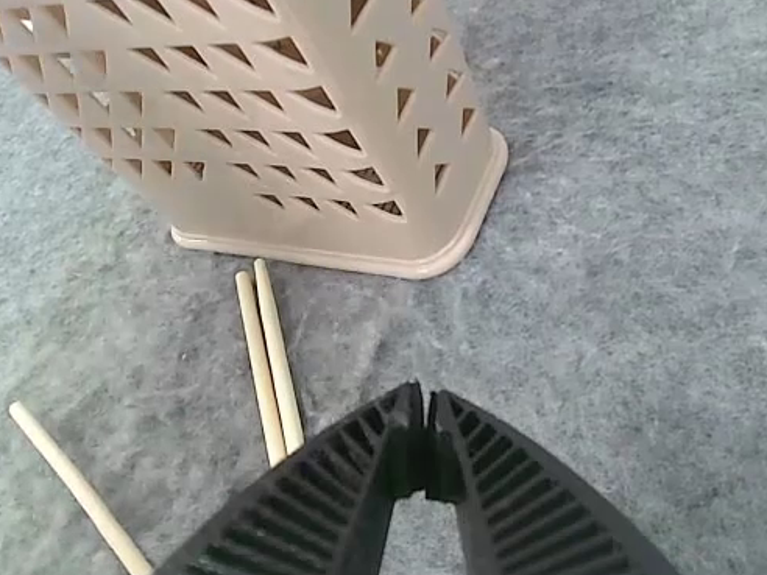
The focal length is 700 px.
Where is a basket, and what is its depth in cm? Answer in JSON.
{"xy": [272, 89], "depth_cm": 18.4}
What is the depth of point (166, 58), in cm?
18.9
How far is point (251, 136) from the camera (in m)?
0.209
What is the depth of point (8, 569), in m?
0.223
